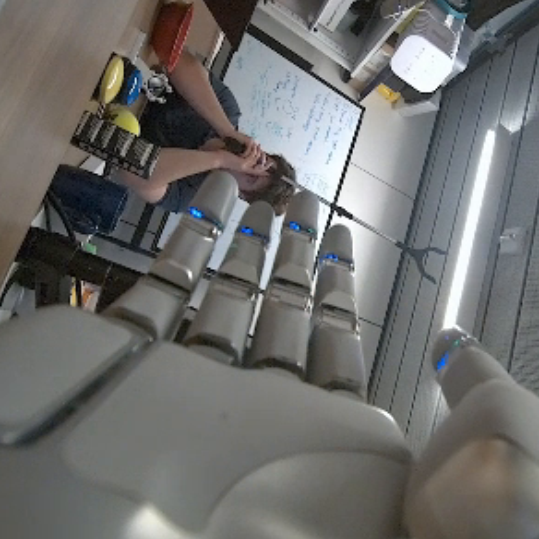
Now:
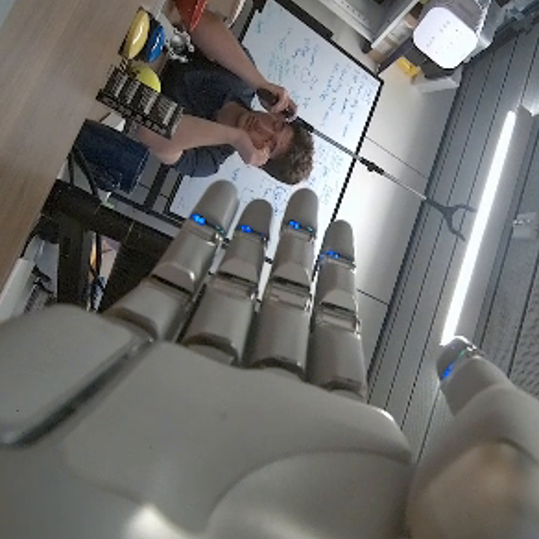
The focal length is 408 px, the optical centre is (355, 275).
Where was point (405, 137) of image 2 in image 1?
[389, 160]
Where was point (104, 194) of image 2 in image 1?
[84, 237]
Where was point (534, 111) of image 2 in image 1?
[512, 129]
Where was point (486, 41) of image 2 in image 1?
[462, 64]
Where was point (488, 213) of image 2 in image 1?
[475, 227]
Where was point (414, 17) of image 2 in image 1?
[390, 46]
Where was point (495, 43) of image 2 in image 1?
[471, 66]
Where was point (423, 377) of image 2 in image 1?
[423, 390]
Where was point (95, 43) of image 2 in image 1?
[64, 93]
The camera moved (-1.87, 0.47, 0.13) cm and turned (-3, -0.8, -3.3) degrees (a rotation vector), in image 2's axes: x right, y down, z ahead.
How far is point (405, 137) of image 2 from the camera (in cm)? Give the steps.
Match in image 1: (389, 160)
Lens distortion: small, but non-square pixels can throw off triangulation
Estimated depth ≈ 280.9 cm
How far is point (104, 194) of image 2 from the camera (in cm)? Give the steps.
Match in image 1: (84, 237)
Lens distortion: small, but non-square pixels can throw off triangulation
Estimated depth ≈ 68.9 cm
